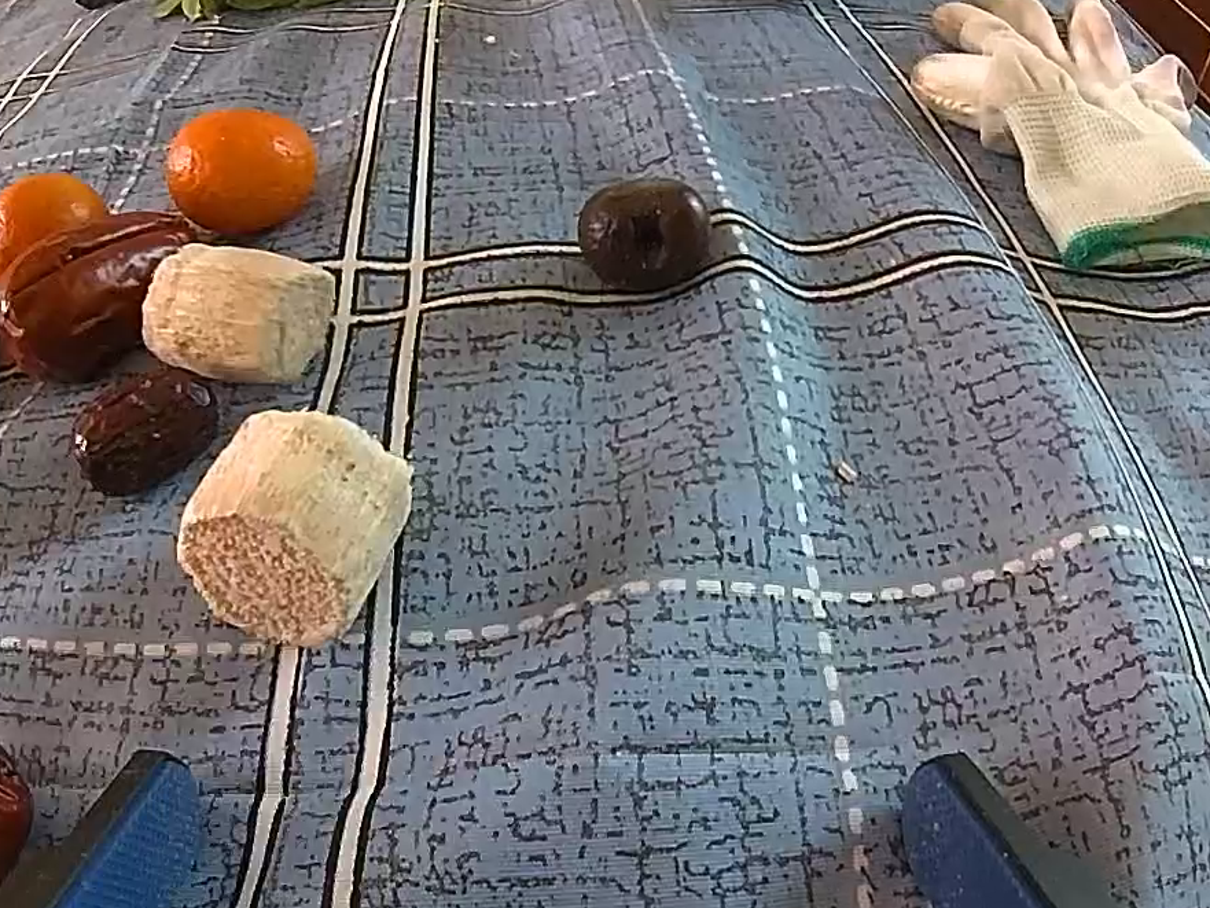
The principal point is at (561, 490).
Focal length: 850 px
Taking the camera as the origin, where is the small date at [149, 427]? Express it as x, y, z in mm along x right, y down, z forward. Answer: (-70, -15, 134)
